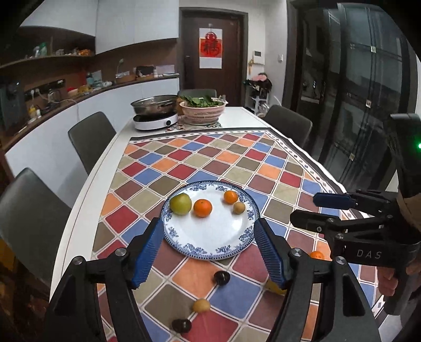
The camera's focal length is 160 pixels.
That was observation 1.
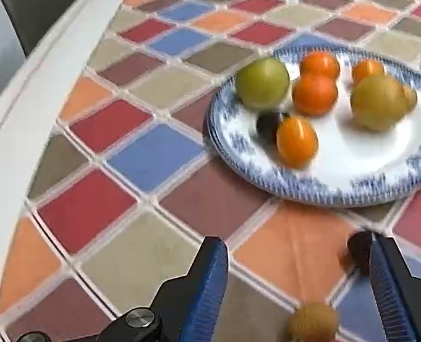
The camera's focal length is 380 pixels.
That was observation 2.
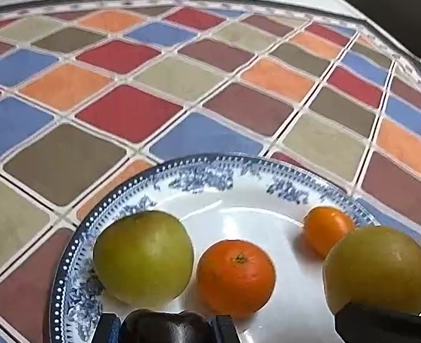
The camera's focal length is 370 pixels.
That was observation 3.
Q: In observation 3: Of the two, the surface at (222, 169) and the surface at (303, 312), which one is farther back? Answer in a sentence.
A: The surface at (222, 169) is further away.
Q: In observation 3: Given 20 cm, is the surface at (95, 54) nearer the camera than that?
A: No
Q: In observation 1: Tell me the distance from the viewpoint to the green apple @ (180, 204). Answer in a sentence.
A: It's roughly 33.0 cm from the lens.
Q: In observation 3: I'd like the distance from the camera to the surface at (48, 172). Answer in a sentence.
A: The camera is 23.9 cm from the surface at (48, 172).
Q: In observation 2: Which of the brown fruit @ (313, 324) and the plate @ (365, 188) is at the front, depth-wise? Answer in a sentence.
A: Pretty sure it's the brown fruit.
